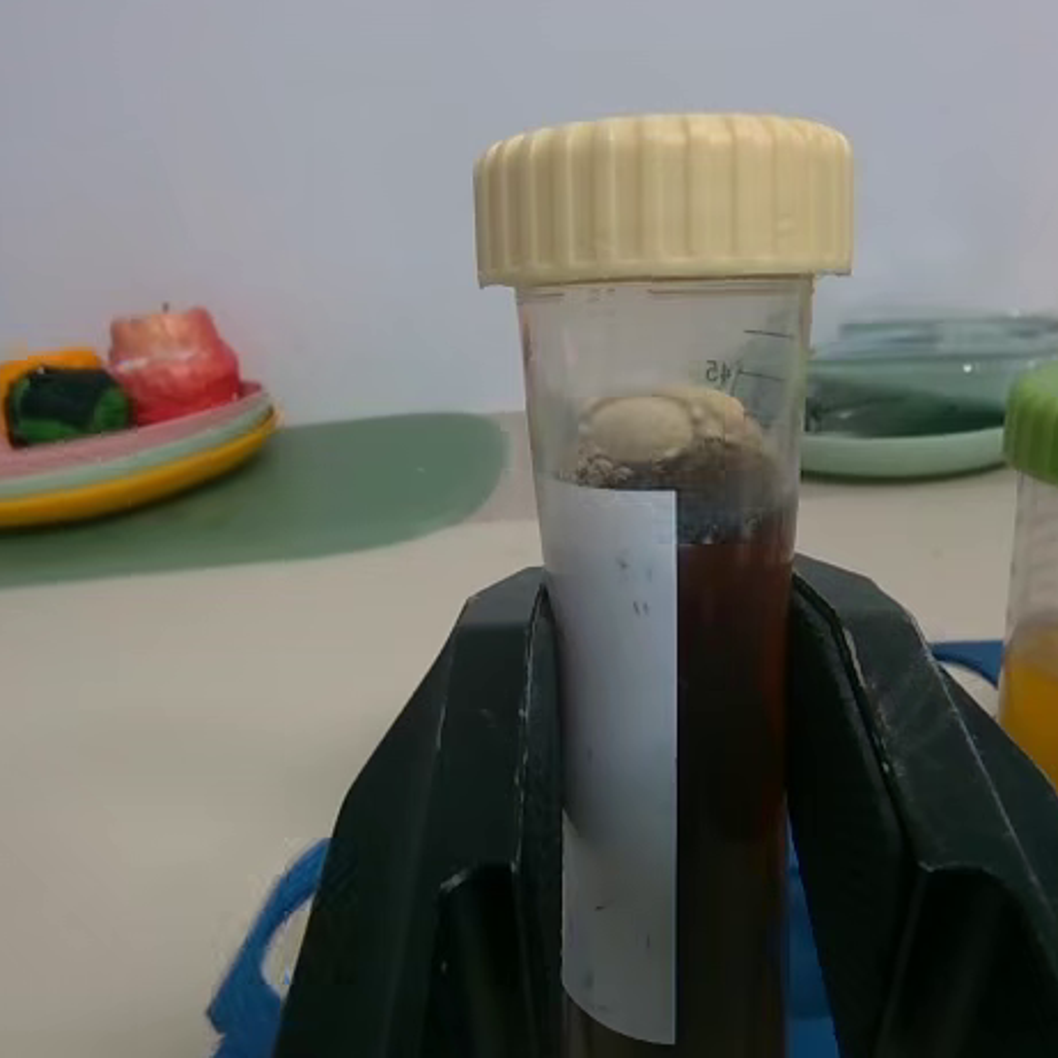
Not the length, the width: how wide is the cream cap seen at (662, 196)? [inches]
0.5 in

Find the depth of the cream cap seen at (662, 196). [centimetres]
6.9 cm

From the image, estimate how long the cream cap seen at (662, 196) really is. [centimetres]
3.2 cm

